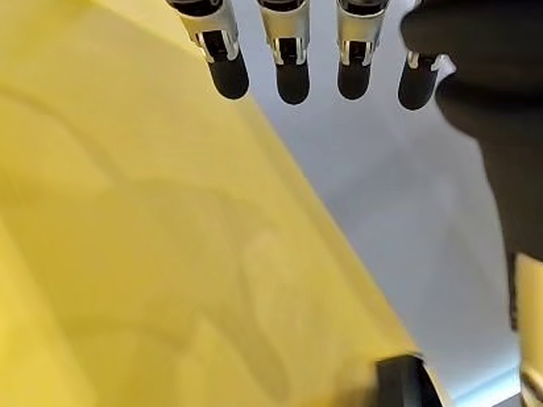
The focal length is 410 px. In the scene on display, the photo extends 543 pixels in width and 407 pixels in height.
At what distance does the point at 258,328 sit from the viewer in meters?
0.15

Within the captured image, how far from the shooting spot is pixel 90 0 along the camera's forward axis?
18.7 centimetres

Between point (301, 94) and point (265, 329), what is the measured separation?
94mm

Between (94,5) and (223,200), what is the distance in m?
0.10

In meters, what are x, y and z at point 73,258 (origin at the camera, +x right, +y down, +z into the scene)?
(-0.053, 0.015, 0.117)

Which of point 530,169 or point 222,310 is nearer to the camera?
point 530,169

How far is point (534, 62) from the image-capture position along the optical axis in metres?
0.05

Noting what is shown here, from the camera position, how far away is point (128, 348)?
0.11 meters

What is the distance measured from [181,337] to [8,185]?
0.06m

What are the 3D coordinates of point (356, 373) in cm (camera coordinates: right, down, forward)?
(3.4, 6.8, 16.4)

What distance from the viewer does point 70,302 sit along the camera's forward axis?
110 millimetres

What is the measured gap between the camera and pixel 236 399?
12.4cm

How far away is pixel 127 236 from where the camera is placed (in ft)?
0.43

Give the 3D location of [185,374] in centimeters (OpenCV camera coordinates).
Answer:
(-2.4, 4.8, 11.8)

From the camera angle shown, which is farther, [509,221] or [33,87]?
[33,87]

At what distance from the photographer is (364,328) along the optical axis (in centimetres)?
18.7

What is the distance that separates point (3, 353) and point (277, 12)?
116 millimetres

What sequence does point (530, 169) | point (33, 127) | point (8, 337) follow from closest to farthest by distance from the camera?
point (530, 169), point (8, 337), point (33, 127)

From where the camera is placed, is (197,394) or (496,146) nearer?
(496,146)

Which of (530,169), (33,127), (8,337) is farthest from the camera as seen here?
(33,127)

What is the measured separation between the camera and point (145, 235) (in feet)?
0.45

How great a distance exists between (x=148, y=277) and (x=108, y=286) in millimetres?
12

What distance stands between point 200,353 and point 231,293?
0.084ft
